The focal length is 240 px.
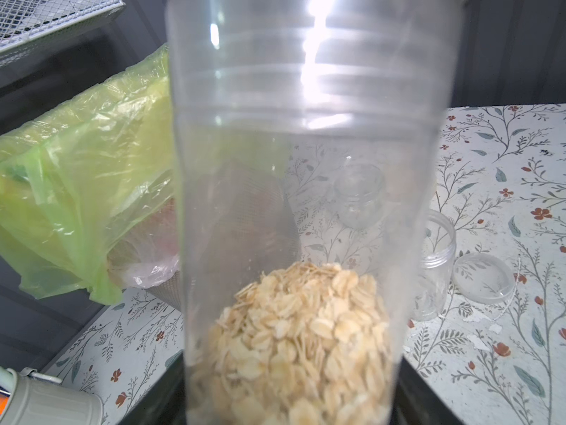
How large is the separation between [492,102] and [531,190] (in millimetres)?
265

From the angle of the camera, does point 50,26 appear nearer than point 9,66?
Yes

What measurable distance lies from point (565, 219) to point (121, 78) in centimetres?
59.3

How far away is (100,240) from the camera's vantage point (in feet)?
0.532

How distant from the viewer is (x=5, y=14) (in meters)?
0.301

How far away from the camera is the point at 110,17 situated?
14.15 inches

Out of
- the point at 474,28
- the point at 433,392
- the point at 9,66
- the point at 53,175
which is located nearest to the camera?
the point at 433,392

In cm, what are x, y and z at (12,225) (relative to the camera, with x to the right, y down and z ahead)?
(-16.5, 0.7, 14.8)

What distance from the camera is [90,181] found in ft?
0.481

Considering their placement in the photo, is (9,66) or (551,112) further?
(551,112)

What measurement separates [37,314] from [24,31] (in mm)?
419

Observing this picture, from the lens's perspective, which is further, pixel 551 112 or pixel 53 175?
pixel 551 112

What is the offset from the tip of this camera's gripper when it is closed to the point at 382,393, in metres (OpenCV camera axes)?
(0.024, -0.006, -0.034)

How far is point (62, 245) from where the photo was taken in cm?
16.5

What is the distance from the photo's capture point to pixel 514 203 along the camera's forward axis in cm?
31.7

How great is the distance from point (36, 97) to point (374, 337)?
54.9 cm

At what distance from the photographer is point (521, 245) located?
0.280m

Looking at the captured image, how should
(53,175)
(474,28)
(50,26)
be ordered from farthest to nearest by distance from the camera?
(474,28) → (50,26) → (53,175)

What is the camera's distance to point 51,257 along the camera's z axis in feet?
0.554

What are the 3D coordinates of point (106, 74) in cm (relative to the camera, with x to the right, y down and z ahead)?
(-31.5, -23.0, 43.1)

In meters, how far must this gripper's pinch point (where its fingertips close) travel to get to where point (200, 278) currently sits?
0.045

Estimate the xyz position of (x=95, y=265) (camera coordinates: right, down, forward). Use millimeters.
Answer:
(-132, 35, 171)

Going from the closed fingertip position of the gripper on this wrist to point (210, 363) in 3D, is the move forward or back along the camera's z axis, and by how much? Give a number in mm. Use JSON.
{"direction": "back", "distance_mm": 33}

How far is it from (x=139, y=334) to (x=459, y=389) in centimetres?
43.9

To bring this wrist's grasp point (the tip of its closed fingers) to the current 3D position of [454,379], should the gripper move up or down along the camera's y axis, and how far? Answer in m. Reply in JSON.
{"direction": "down", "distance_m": 0.100}

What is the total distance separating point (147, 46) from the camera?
1.529 feet

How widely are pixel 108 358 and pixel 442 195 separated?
1.912 ft
